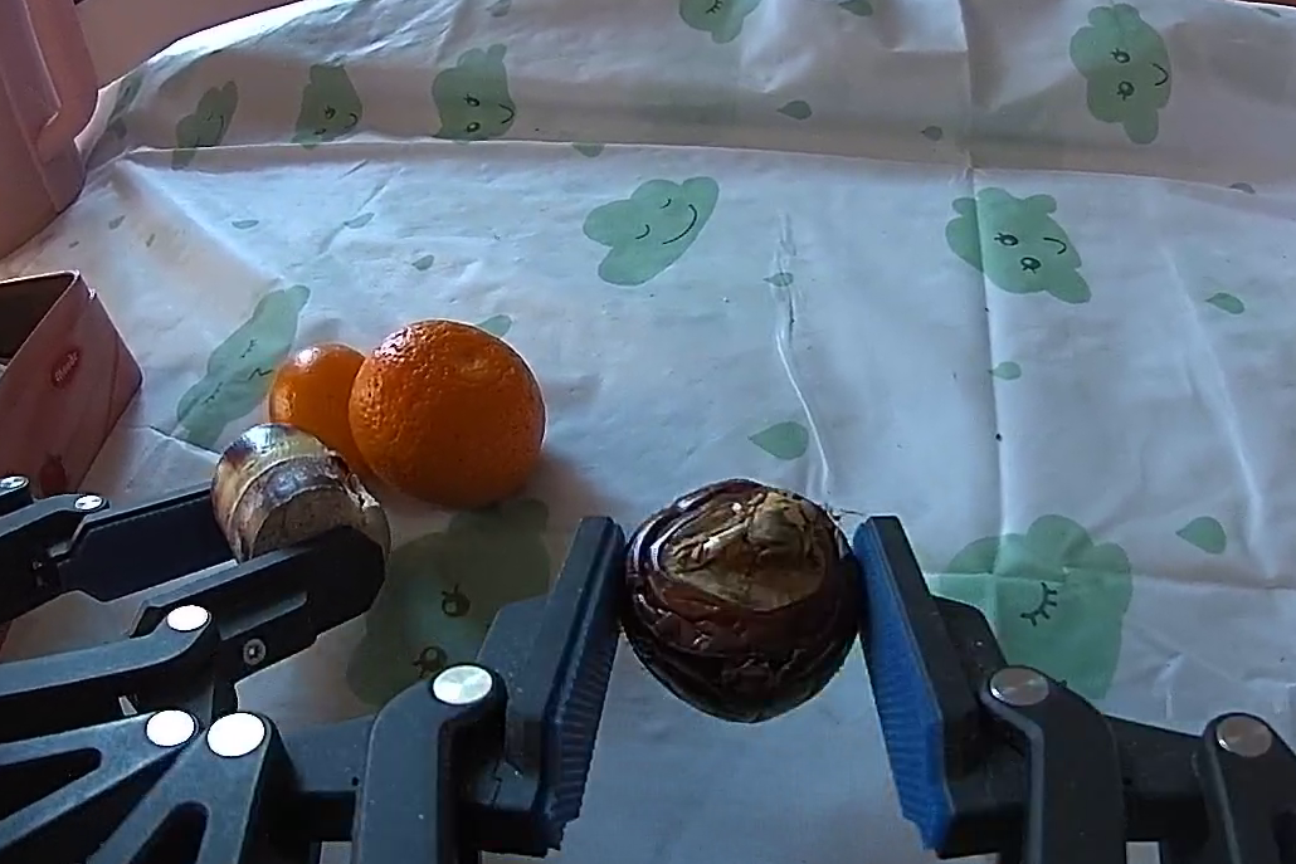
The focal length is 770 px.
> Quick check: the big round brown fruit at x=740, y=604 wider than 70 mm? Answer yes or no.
no
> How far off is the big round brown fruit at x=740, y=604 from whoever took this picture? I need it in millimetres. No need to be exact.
It's about 102 mm away.
